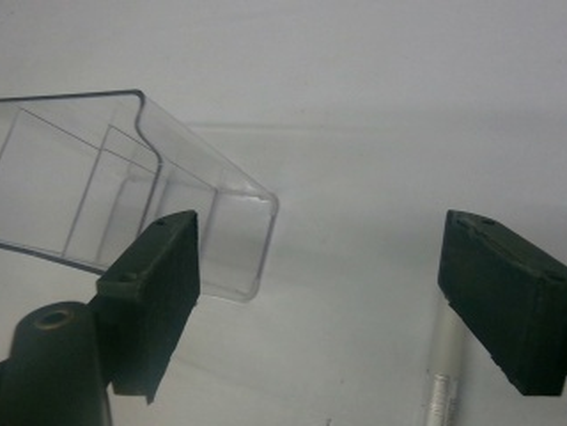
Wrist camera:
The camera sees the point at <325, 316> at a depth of 180 mm.
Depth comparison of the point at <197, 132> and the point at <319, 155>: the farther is the point at <197, 132>.
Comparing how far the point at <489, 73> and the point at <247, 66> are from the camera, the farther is the point at <247, 66>.
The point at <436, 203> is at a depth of 173 mm.
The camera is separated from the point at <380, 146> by 193 mm.
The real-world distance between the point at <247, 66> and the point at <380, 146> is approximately 111 mm.
